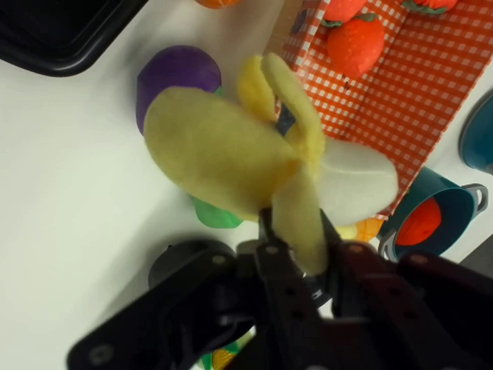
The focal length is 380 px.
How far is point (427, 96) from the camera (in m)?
0.36
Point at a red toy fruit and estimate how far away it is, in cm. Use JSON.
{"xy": [419, 226], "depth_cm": 45.0}
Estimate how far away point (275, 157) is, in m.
0.16
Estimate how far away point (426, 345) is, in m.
0.08
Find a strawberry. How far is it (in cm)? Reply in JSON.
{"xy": [356, 40], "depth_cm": 32.0}
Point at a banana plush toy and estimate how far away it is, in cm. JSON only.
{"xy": [248, 170], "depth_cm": 15.8}
